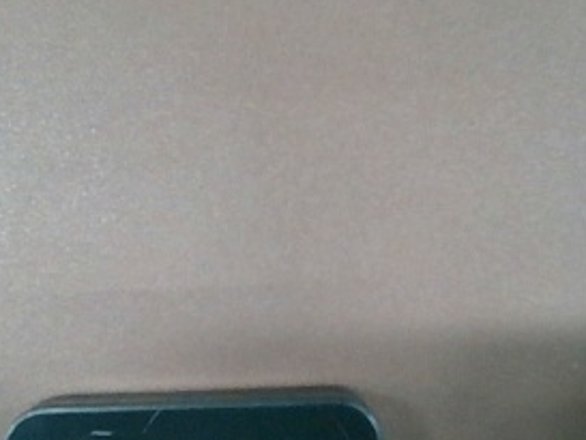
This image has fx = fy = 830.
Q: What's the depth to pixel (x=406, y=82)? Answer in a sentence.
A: It's about 17.6 cm away.
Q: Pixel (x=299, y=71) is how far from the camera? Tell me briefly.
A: 17.6 cm or so.
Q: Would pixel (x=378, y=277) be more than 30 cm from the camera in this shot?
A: no
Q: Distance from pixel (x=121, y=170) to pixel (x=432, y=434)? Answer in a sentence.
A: That's roughly 8.5 cm.
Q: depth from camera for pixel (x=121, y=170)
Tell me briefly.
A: Roughly 17.4 cm from the viewpoint.
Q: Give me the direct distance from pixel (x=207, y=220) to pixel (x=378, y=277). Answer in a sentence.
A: It's about 3.8 cm.
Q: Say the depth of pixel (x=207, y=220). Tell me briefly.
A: 17.4 cm or so.
